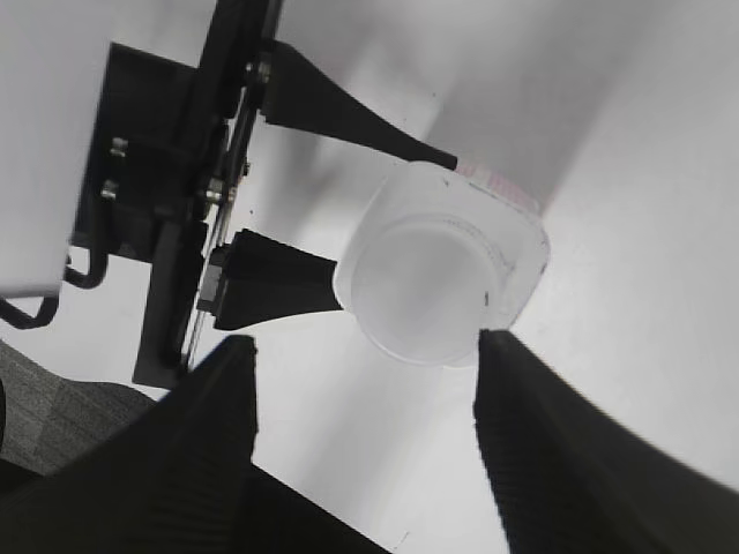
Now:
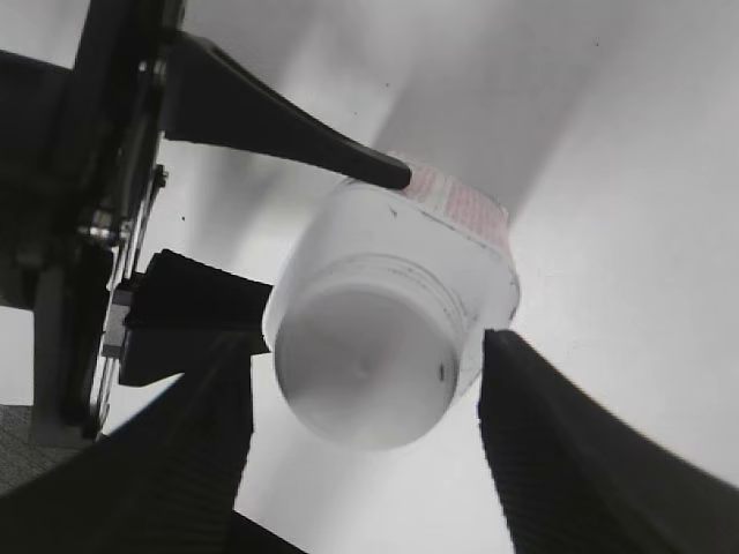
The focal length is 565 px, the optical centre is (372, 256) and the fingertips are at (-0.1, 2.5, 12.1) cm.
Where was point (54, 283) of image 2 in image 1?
[173, 237]
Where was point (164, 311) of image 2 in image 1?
[250, 271]
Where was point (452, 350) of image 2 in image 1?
[494, 286]
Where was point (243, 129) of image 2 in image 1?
[326, 116]
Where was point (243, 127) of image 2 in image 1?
[326, 114]
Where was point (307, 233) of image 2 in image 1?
[372, 206]
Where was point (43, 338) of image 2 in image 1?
[156, 287]
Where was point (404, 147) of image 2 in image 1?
[450, 145]
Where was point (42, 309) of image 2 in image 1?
[160, 259]
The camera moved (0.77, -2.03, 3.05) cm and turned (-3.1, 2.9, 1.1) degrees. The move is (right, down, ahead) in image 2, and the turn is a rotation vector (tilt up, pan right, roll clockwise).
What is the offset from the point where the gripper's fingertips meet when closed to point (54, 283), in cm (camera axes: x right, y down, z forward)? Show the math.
In image 1: (173, 237)
Lens distortion: small
With the camera's turn undone = (173, 237) rotated by (3.1, -2.9, -1.1) degrees = (139, 210)
Parallax in x = 139 - 54 = 85 px
Pixels from centre = 139 - 372 = -233 px
Depth = (focal length * move right - pixels from centre * move ahead) / parallax = (565 * 0.77 - (-233) * 3.05) / 85 = (435.05 - (-710.65)) / 85 = 1145.7 / 85 = 13.5 cm
Right of the camera = (x - centre x) * depth / focal length = (54 - 372) * 13.5 / 565 = -7.6 cm
Down from the camera = (y - centre y) * depth / focal length = (283 - 256) * 13.5 / 565 = 0.6 cm
Offset = (right, down, depth) - fingertips = (-7.6, 0.6, 13.5) - (-0.1, 2.5, 12.1) = (-7.5, -1.9, 1.4) cm
If I closed now, would that point be between the fingertips? no
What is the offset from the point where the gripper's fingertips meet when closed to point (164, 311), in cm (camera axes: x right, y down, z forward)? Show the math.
In image 1: (250, 271)
Lens distortion: small
With the camera's turn undone = (250, 271) rotated by (3.1, -2.9, -1.1) degrees = (220, 243)
Parallax in y = 243 - 311 = -68 px
Pixels from centre = 243 - 256 = -13 px
Depth = (focal length * move down - pixels from centre * move ahead) / parallax = (565 * (-2.03) - (-13) * 3.05) / (-68) = (-1146.95 - (-39.65)) / (-68) = -1107.3 / (-68) = 16.3 cm
Right of the camera = (x - centre x) * depth / focal length = (164 - 372) * 16.3 / 565 = -6.0 cm
Down from the camera = (y - centre y) * depth / focal length = (311 - 256) * 16.3 / 565 = 1.6 cm
Offset = (right, down, depth) - fingertips = (-6.0, 1.6, 16.3) - (-0.1, 2.5, 12.1) = (-5.9, -0.9, 4.2) cm
If I closed now, would that point be between the fingertips? no
